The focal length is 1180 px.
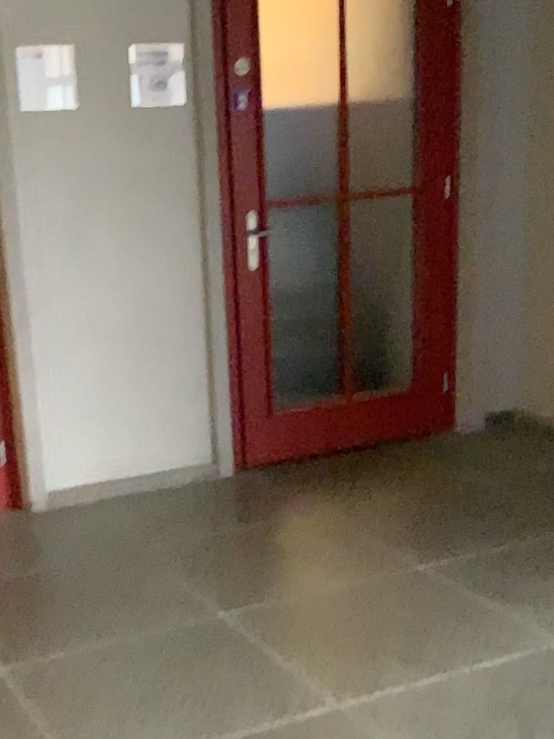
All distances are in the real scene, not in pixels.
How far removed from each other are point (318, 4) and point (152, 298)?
4.47 feet

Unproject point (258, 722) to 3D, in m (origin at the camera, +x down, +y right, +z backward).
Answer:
(0.87, -0.05, -2.87)

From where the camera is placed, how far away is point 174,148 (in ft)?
15.3

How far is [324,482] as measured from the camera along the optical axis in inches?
189

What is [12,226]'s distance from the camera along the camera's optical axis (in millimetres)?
4397

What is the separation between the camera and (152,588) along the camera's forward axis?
375 centimetres

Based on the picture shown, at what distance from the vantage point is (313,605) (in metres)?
3.57

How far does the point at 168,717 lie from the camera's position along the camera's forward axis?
9.58ft

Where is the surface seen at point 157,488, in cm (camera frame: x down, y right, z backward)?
(48, -48, -474)

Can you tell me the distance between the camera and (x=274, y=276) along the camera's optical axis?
505cm

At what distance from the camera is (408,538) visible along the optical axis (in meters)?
4.12

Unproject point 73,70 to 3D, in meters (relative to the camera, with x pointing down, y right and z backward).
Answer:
(-1.09, -0.74, -4.41)

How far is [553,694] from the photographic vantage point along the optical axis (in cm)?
299
